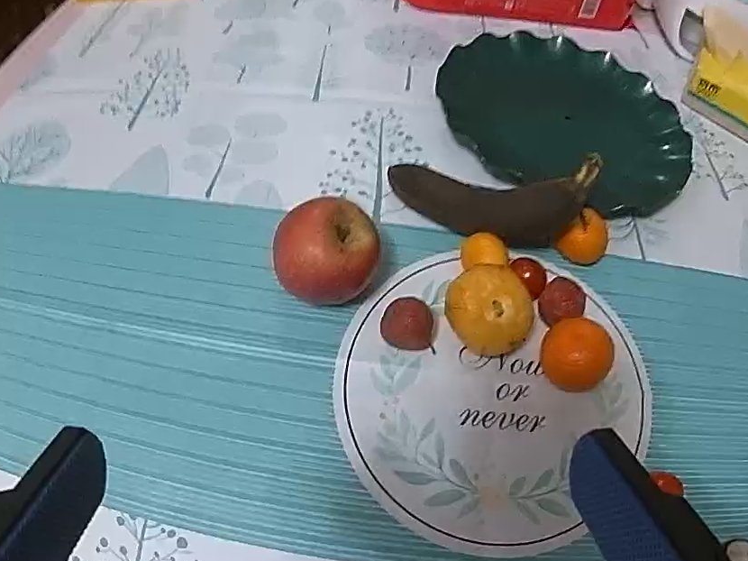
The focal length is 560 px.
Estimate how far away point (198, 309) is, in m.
0.358
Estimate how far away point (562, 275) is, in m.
0.371
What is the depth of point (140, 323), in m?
0.352
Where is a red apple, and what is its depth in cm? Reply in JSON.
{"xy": [326, 250], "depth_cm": 32.0}
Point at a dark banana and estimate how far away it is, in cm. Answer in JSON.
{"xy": [484, 207], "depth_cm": 35.6}
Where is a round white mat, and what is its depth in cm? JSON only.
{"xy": [502, 460], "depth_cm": 29.8}
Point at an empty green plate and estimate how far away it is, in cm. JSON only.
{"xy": [561, 108], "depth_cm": 47.1}
